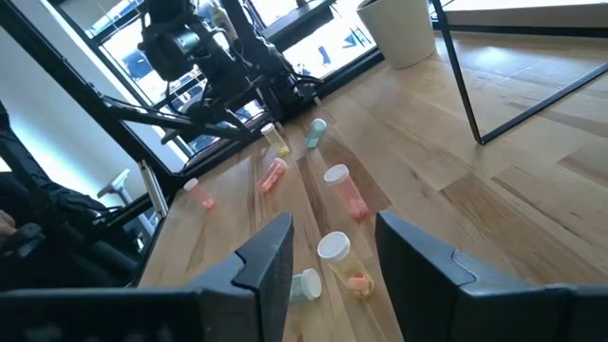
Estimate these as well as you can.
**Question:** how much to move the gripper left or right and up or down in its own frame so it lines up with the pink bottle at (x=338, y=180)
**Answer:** 0.018m to the right, then 0.066m down

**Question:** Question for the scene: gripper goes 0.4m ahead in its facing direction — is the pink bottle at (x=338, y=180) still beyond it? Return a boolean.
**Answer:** False

